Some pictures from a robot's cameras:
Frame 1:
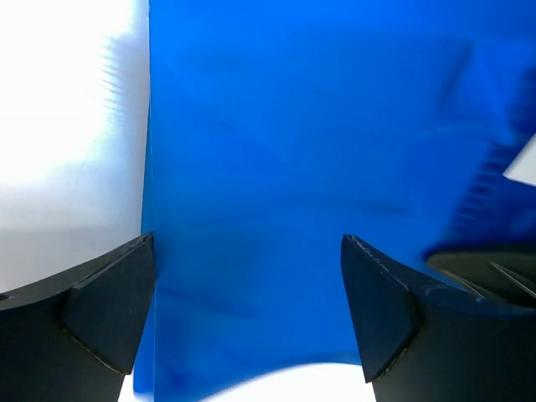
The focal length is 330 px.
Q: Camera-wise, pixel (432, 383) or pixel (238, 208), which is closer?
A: pixel (432, 383)
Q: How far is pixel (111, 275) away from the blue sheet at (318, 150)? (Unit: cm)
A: 13.2
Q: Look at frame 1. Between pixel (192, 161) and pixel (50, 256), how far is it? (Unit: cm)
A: 10.7
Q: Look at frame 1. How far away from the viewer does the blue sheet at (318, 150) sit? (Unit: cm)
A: 19.3
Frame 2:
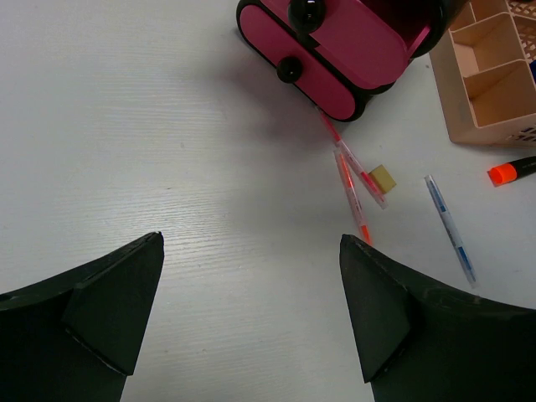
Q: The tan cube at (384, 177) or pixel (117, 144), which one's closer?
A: pixel (117, 144)
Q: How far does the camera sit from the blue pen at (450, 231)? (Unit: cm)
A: 42.5
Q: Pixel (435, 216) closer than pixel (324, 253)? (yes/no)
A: No.
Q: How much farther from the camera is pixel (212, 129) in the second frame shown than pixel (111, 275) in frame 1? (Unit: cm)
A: 27.1
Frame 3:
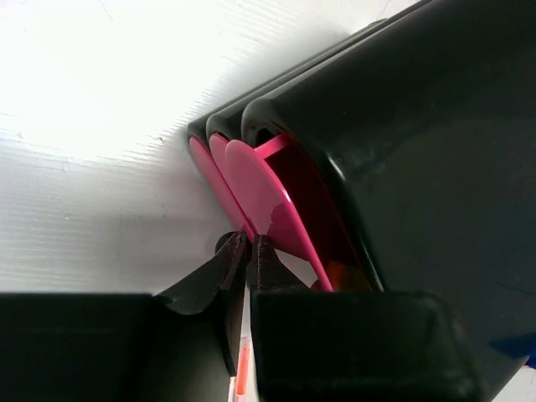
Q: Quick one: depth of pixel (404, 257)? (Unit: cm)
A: 11.9
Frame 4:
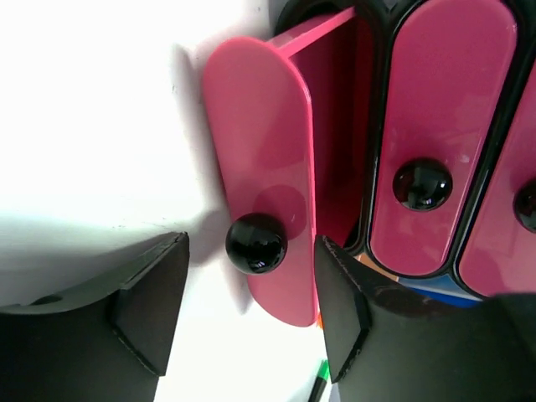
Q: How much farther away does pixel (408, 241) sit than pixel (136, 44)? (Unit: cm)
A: 11.6
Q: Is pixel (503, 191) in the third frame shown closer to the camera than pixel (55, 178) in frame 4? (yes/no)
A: No.
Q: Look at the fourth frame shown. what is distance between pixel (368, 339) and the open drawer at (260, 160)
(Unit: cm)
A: 9.1
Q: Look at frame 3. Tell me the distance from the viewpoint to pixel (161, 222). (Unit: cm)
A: 26.4
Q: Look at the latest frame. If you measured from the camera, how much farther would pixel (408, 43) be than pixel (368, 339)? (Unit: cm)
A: 8.4
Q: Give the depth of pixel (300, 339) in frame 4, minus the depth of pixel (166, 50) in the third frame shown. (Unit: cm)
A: 14.5
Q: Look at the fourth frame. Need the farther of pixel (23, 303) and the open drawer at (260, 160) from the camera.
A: open drawer at (260, 160)
